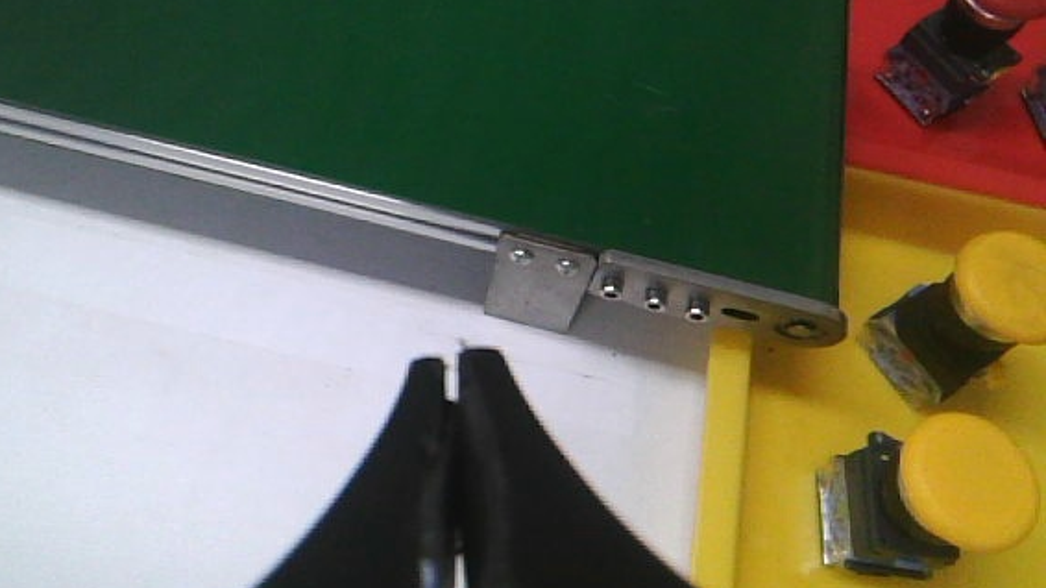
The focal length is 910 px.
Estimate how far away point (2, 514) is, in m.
0.312
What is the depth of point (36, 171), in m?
0.377
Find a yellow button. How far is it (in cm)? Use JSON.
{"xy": [965, 479], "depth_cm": 25.7}
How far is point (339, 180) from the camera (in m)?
0.302
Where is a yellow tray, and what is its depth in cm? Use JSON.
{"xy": [806, 405], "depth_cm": 34.2}
